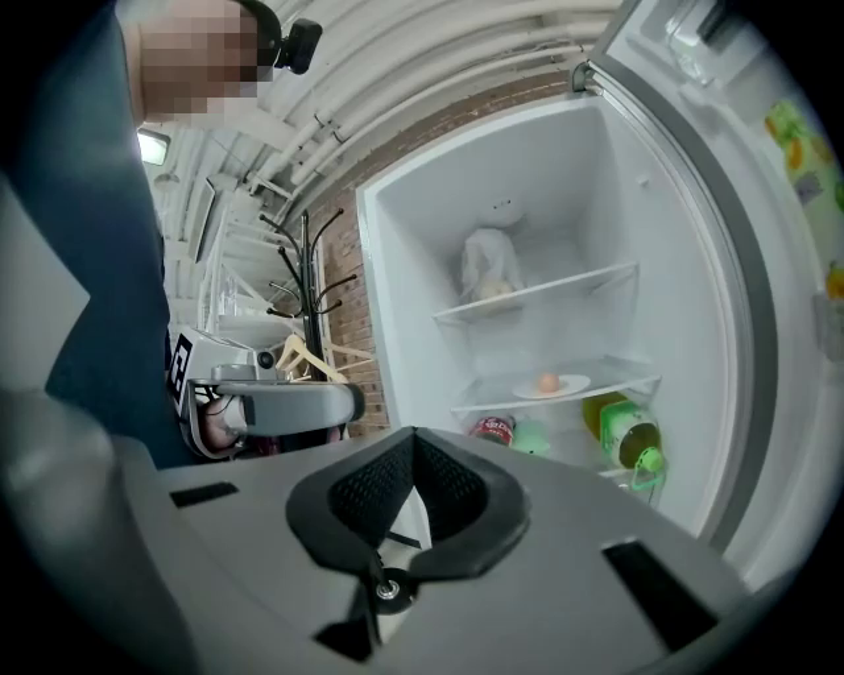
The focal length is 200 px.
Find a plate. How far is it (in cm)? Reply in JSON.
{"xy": [570, 382], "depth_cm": 33.3}
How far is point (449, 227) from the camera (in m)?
0.435
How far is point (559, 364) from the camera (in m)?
0.529
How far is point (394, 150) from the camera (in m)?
1.115
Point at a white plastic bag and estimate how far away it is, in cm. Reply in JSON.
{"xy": [491, 264], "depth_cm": 44.9}
